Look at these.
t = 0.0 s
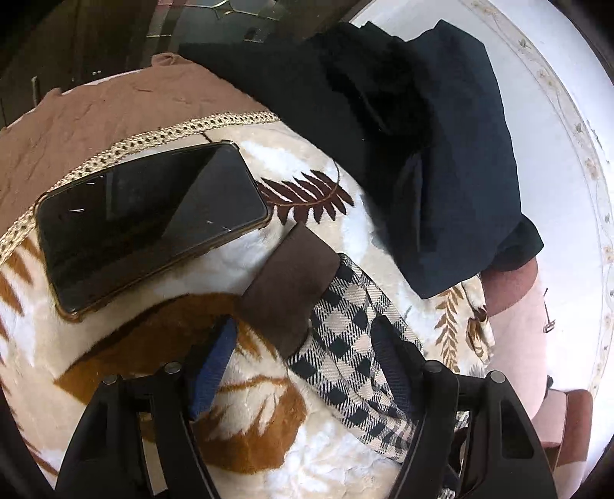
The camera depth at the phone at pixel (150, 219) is 0.116 m.
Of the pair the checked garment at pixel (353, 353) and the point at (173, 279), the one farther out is the checked garment at pixel (353, 353).
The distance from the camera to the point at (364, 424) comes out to 0.149 m.
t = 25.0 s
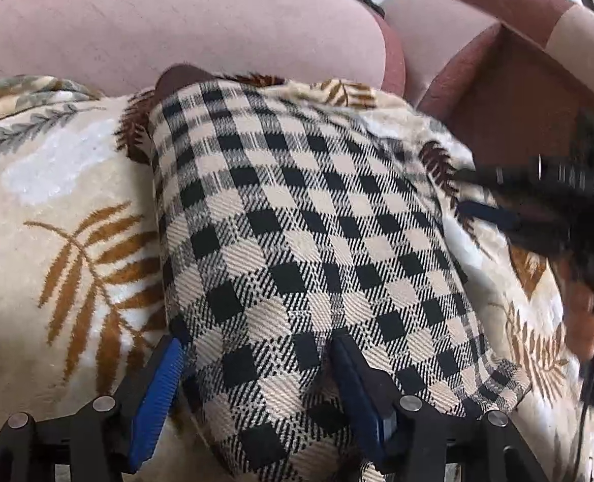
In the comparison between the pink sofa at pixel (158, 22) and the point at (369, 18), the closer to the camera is the pink sofa at pixel (158, 22).
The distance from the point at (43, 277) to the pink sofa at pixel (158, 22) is 0.329 m.
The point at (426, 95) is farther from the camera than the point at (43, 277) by 0.438 m.
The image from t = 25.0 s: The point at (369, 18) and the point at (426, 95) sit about 0.203 m from each other.
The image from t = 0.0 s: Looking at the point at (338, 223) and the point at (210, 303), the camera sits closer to the point at (210, 303).
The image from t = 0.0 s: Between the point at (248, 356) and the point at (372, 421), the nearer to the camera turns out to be the point at (248, 356).
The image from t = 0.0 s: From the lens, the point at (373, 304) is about 0.185 m away.
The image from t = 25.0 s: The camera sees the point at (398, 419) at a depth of 0.071 m.
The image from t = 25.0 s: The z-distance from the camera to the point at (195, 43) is 0.326 m.
